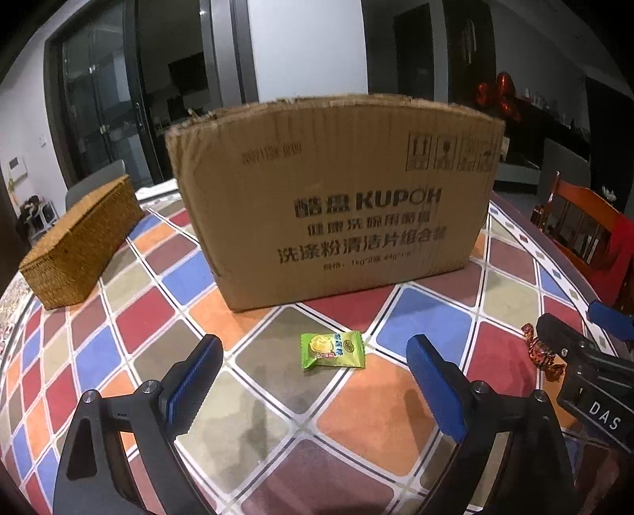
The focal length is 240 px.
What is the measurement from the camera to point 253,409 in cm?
13.8

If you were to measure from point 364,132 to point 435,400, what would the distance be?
0.442 feet

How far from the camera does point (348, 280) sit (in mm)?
194

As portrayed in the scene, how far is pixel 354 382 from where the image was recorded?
5.87 inches

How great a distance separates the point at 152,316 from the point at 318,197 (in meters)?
0.198

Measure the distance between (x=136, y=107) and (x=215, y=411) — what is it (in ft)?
5.474

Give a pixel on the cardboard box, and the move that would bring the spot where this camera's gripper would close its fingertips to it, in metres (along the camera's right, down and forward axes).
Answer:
(337, 198), offset (0.014, -0.078, 0.013)

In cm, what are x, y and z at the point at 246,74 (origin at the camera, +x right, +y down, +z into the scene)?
(-34.8, -100.4, 92.0)

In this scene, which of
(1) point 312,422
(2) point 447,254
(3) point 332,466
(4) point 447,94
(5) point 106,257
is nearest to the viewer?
(3) point 332,466

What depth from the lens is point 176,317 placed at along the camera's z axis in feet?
0.662

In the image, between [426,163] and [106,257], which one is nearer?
[426,163]

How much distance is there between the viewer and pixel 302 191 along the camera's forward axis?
13.7 centimetres

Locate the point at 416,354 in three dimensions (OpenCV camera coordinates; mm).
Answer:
(48, 40, 103)

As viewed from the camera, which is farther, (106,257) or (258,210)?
(106,257)

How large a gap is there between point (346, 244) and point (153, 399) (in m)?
0.146

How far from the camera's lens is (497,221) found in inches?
11.10

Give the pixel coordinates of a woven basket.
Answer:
(79, 246)

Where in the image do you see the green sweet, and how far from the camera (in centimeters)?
(332, 350), 15.5 centimeters

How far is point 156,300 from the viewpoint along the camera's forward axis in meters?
0.220

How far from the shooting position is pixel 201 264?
259 millimetres

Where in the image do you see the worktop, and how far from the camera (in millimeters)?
(254,396), 145 millimeters
